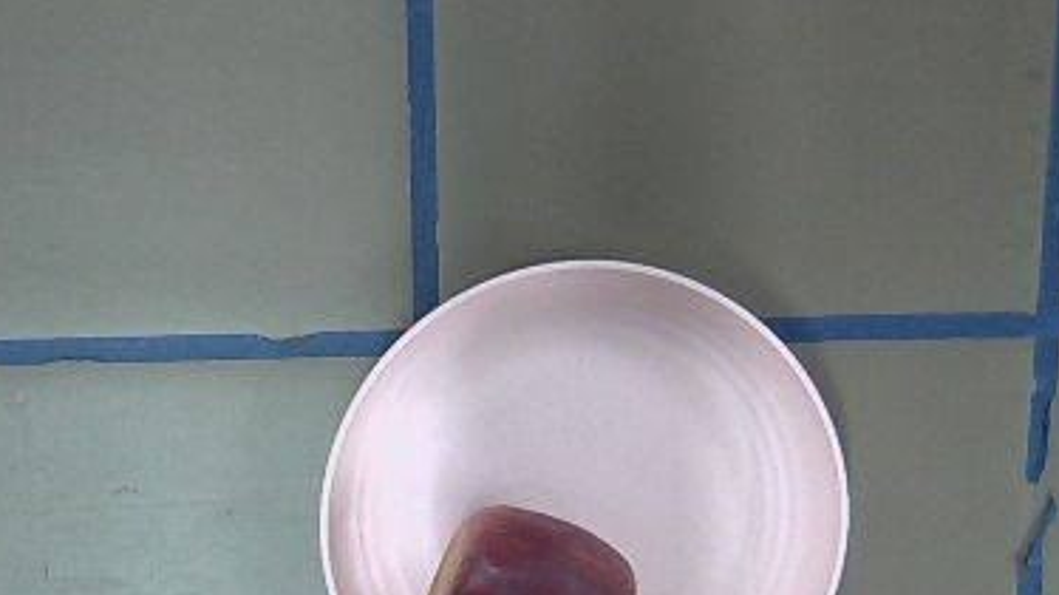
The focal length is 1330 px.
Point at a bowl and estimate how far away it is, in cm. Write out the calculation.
Position in the image: (607, 395)
Edge pixels: (321, 519), (848, 519)
Span in pixels = 848 − 321 = 527 px
True span ≈ 19.6 cm
Depth = focal length × true span ÷ span in pixels = 1330 × 19.6 ÷ 527 = 49.5 cm
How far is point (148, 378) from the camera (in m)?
0.504
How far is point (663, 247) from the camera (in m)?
0.500
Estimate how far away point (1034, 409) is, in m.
0.516
